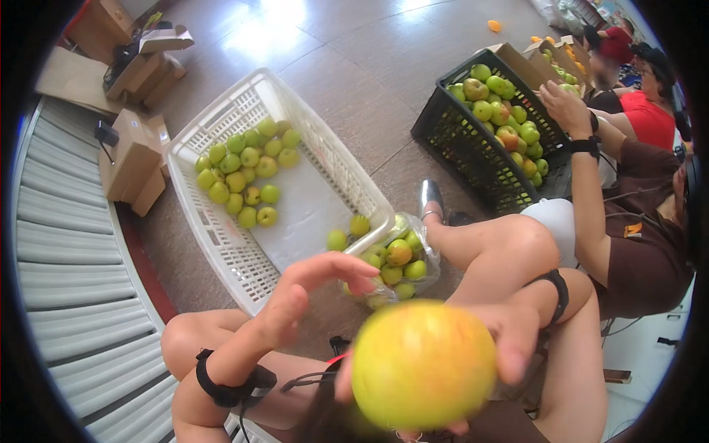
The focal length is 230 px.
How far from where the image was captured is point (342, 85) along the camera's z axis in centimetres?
76.8

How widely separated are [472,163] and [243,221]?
0.73m

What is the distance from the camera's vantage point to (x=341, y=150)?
0.44 m

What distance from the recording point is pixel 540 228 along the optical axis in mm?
214

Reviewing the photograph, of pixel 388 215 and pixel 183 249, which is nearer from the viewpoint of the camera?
pixel 388 215

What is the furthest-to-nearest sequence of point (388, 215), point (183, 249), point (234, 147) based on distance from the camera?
point (183, 249) → point (234, 147) → point (388, 215)

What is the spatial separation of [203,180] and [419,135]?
2.259 ft

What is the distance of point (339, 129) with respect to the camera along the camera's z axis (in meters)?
0.75

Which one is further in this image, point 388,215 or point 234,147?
point 234,147

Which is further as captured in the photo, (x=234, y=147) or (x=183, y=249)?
(x=183, y=249)

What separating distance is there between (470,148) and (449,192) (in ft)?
0.63

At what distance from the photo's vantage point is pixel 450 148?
651 millimetres

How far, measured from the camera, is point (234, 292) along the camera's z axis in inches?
15.61

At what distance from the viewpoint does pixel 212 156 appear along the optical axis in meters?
0.55

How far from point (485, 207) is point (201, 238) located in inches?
33.32

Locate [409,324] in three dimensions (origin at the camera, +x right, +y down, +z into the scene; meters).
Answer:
(0.019, 0.041, 0.075)

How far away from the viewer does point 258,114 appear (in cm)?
61.9

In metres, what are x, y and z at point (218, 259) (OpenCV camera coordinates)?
(-0.302, 0.099, 0.422)

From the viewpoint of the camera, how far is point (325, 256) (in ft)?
0.59

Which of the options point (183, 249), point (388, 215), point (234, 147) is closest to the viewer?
point (388, 215)

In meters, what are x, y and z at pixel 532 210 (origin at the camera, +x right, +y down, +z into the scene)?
(0.347, -0.007, 0.350)

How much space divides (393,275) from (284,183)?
16.92 inches

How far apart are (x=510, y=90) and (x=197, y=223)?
937 millimetres
